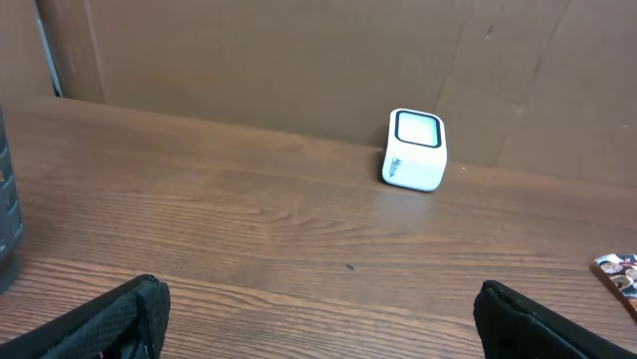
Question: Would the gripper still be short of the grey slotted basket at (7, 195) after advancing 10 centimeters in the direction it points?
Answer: yes

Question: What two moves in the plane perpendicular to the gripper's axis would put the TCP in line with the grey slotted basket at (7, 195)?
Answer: left by 23.4 centimeters, down by 4.4 centimeters

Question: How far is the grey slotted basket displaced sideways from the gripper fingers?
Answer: left by 23.4 centimeters

